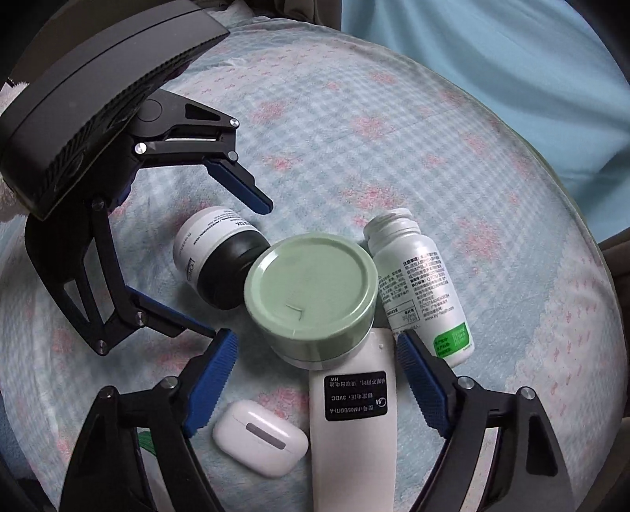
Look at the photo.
does the point at column 378, row 255 exceed 38 centimeters in distance from the camera -> No
What depth would a depth sensor at the camera report for the point at column 373, row 212? -> About 21.1 centimeters
Which is the far one, the point at column 419, row 437 or the point at column 427, row 80? -> The point at column 427, row 80
From the viewpoint of this shot, is the point at column 436, row 179 under 11 centimeters away? -> No
